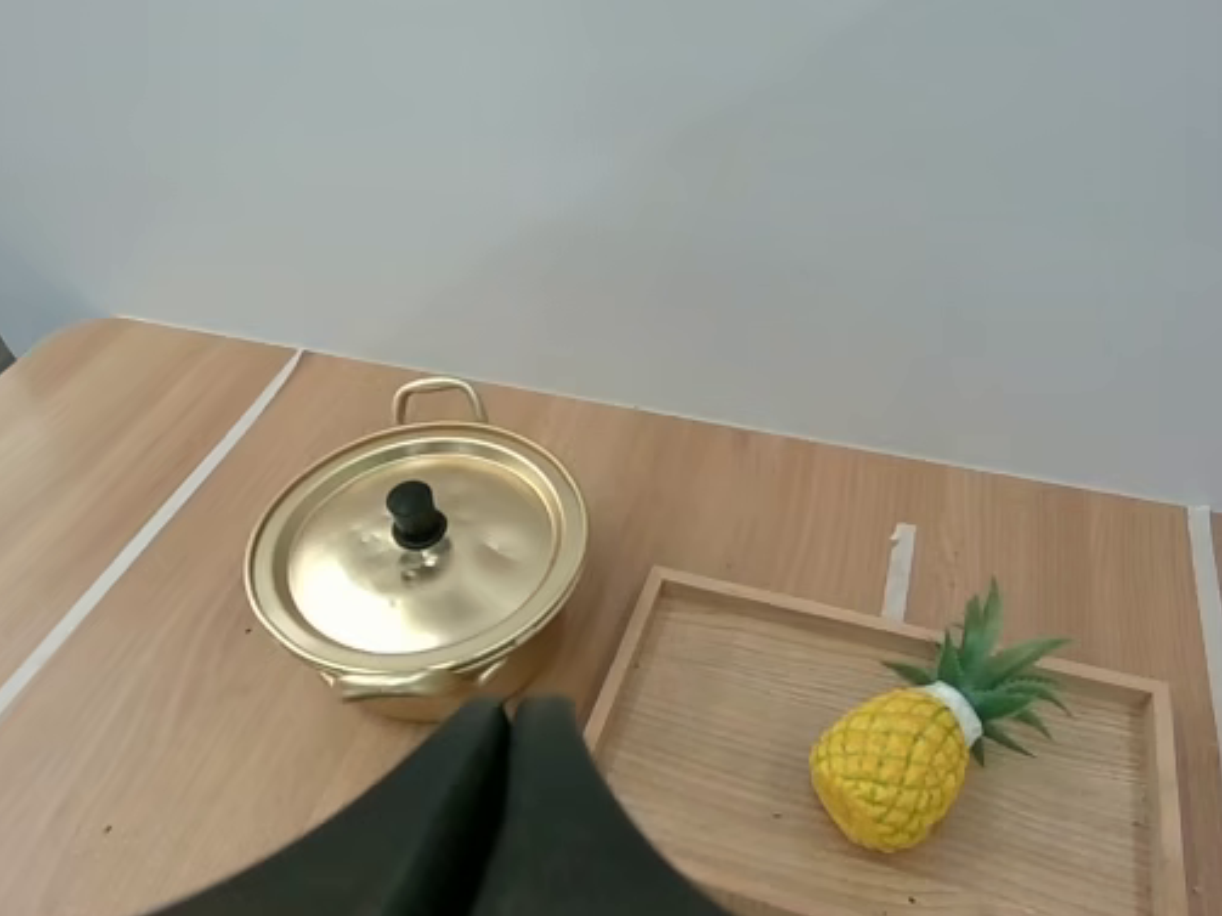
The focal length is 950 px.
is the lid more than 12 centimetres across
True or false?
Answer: True.
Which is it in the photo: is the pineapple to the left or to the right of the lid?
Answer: Right.
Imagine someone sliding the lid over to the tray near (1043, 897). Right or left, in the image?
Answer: Right.
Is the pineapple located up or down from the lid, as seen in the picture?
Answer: Down.
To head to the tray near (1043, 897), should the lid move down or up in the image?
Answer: Down.
